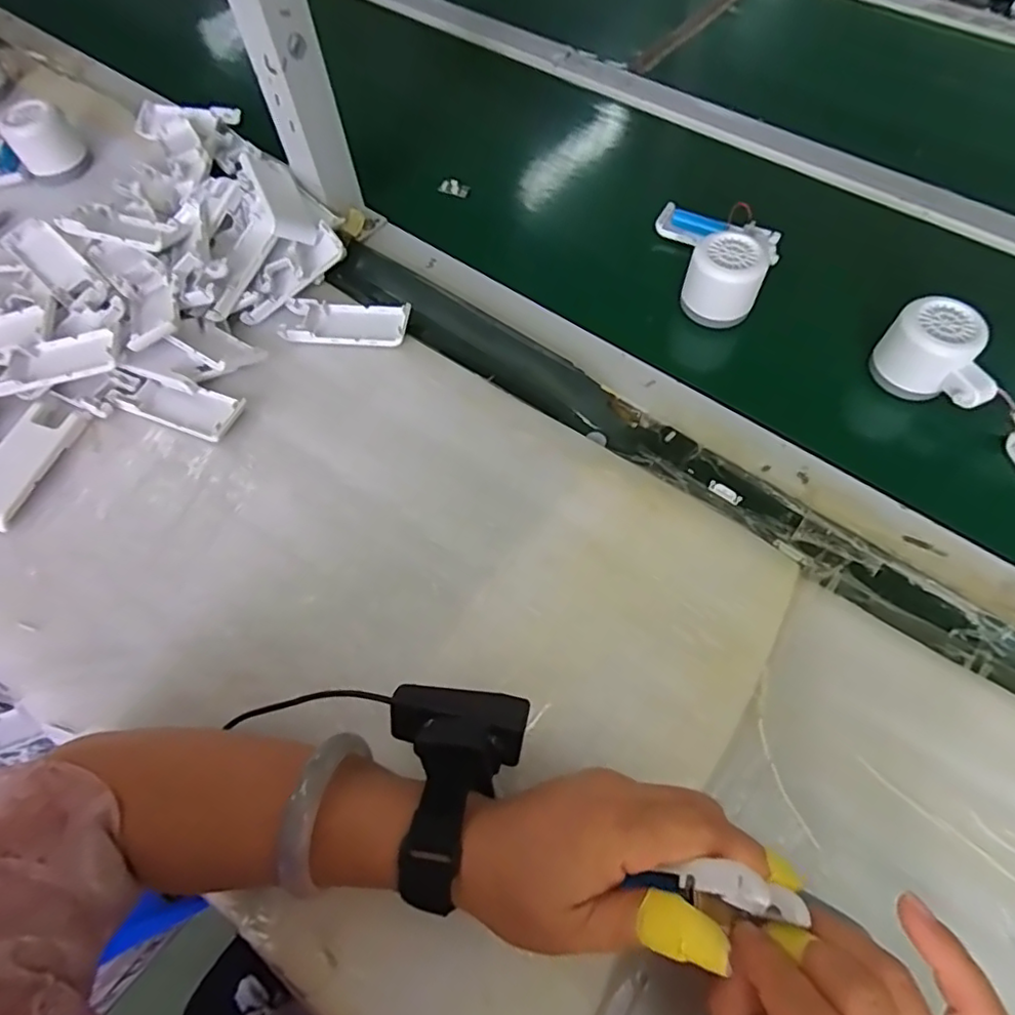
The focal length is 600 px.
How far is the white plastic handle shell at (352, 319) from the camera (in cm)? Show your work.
Edge pixels: (279, 326), (405, 334)
Real size ≈ 10.5 cm
Apparent size = √((405 - 279)² + (334 - 326)²) = 126 px
Depth = focal length × real size / apparent size = 600 × 10.5 / 126 = 50.0 cm
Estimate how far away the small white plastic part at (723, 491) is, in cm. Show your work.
Edge pixels: (709, 482), (742, 502)
Real size ≈ 2.7 cm
Apparent size = √((742 - 709)² + (502 - 482)²) = 39 px
Depth = focal length × real size / apparent size = 600 × 2.7 / 39 = 41.5 cm
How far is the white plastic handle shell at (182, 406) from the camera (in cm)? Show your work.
Edge pixels: (116, 382), (237, 419)
Real size ≈ 9.8 cm
Apparent size = √((237 - 116)² + (419 - 382)²) = 127 px
Depth = focal length × real size / apparent size = 600 × 9.8 / 127 = 46.3 cm
